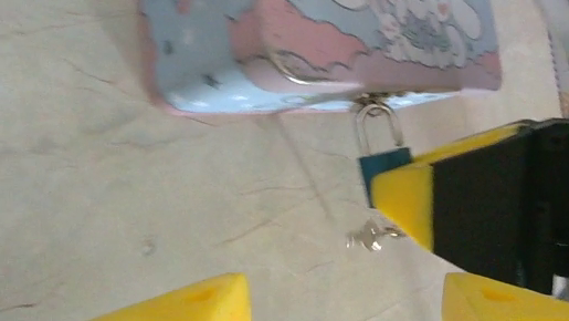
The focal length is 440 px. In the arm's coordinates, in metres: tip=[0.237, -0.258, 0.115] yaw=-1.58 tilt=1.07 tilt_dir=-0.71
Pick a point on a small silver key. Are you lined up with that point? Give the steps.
Small silver key: at (370, 236)
Spot straight below the gripper: (136, 281)
Error right in the picture ≈ 0.126 m
Error up in the picture ≈ 0.019 m
Picture right, in the arm's axes = (cos(yaw), sin(yaw)) = (cos(-1.58), sin(-1.58)) = (-0.009, -1.000)
Picture up, in the arm's axes = (-sin(yaw), cos(yaw)) = (1.000, -0.009)
Move = error right × picture right + error up × picture up = 0.126 × (-0.009, -1.000) + 0.019 × (1.000, -0.009) = (0.018, -0.126) m
New position = tip + move = (0.237, -0.258) + (0.018, -0.126) = (0.255, -0.384) m
Distance to move = √(0.018² + (-0.126)²) = 0.127 m
Lined up (within 0.02 m)? 0.127 ≥ 0.02, so no
